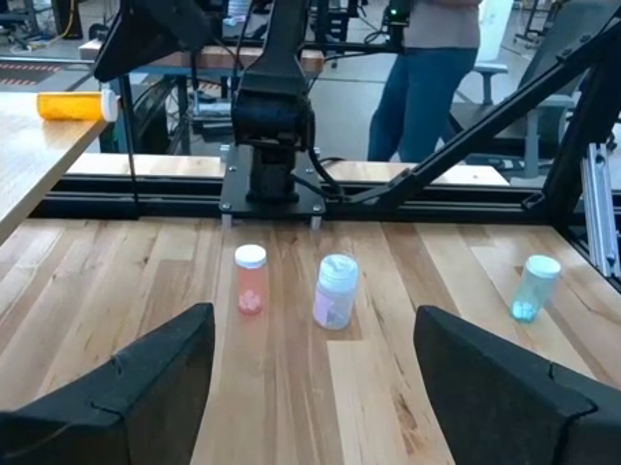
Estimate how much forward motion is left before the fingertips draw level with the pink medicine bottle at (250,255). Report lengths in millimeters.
256 mm from the fingertips.
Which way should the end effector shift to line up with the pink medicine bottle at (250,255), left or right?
It's left for the pink medicine bottle at (250,255).
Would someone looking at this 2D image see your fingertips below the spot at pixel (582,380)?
Nope.
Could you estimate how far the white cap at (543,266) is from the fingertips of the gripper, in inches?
About 13.7 in.
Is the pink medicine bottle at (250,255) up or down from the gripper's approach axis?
Go down.
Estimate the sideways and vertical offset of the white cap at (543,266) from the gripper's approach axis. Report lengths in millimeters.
It's 215 mm to the right and 89 mm down.
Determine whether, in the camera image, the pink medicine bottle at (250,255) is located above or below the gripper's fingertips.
The pink medicine bottle at (250,255) appears above the gripper's fingertips in the camera image.
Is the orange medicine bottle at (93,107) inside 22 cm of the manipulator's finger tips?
Nope
